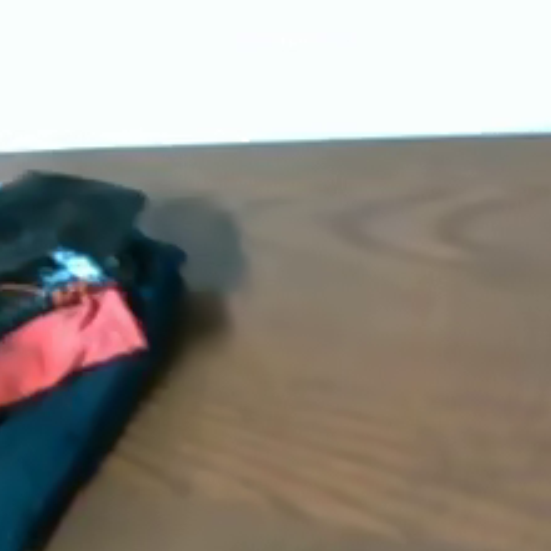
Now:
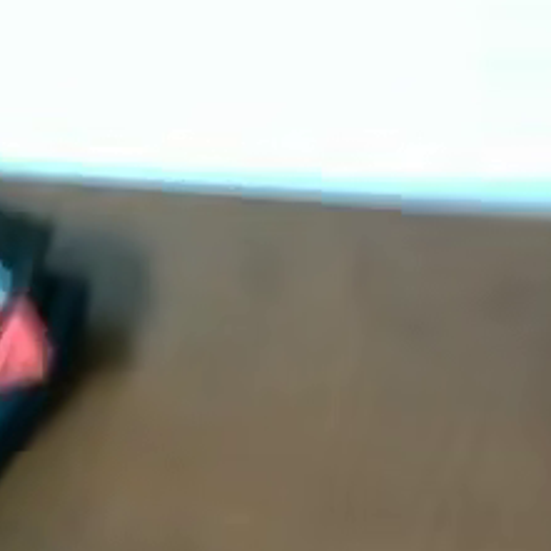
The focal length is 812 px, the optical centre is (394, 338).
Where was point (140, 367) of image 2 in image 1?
[238, 328]
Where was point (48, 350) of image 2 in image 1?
[145, 319]
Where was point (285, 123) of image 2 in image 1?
[360, 63]
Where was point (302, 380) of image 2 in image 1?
[397, 329]
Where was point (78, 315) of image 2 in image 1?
[175, 280]
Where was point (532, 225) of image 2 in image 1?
out of view
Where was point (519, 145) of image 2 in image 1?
out of view
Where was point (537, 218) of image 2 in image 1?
out of view
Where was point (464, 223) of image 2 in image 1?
out of view
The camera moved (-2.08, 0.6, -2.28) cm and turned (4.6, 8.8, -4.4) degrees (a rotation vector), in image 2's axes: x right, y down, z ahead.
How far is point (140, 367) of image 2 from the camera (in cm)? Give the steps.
Match in image 1: (238, 328)
Lens distortion: small
With the camera's turn undone = (238, 328) rotated by (-4.6, -8.8, 4.4) degrees = (102, 377)
Parallax in x = 102 - 140 = -38 px
Pixels from centre = 102 - 394 = -292 px
Depth = (focal length · move right - pixels from centre · move ahead) / parallax = (812 · (-2.08) - (-292) · (-2.28)) / (-38) = (-1688.96 - 665.76) / (-38) = -2354.72 / (-38) = 62.0 cm
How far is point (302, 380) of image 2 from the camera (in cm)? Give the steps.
Match in image 1: (397, 329)
Lens distortion: small
With the camera's turn undone = (397, 329) rotated by (-4.6, -8.8, 4.4) degrees = (269, 390)
Parallax in x = 269 - 302 = -33 px
Pixels from centre = 269 - 394 = -125 px
Depth = (focal length · move right - pixels from centre · move ahead) / parallax = (812 · (-2.08) - (-125) · (-2.28)) / (-33) = (-1688.96 - 285) / (-33) = -1973.96 / (-33) = 59.8 cm
